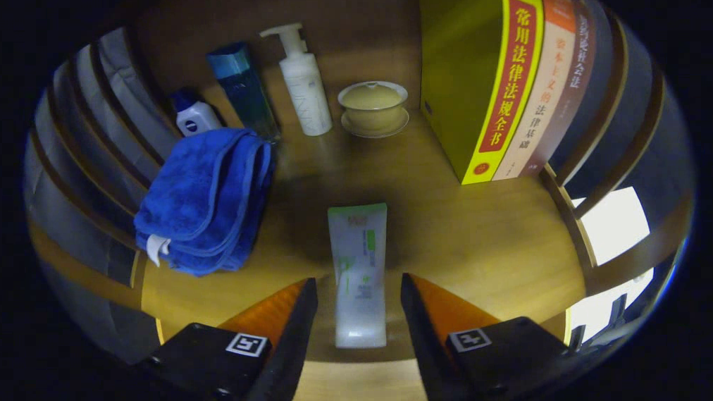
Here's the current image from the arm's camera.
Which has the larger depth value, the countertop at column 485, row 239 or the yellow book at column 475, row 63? The countertop is the farther one.
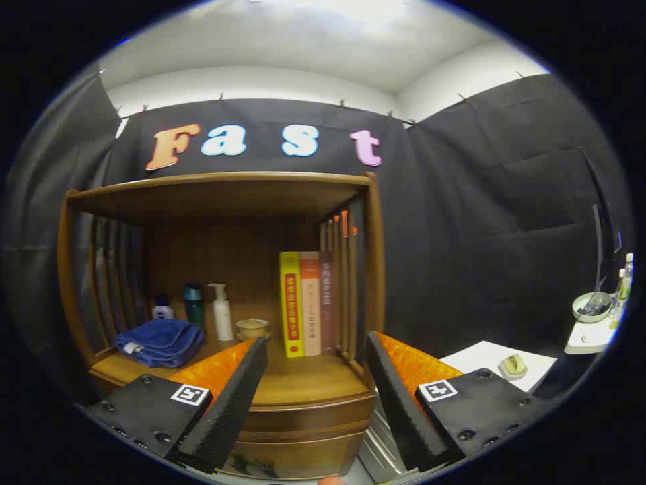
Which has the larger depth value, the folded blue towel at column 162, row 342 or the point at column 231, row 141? The point at column 231, row 141 is the farther one.
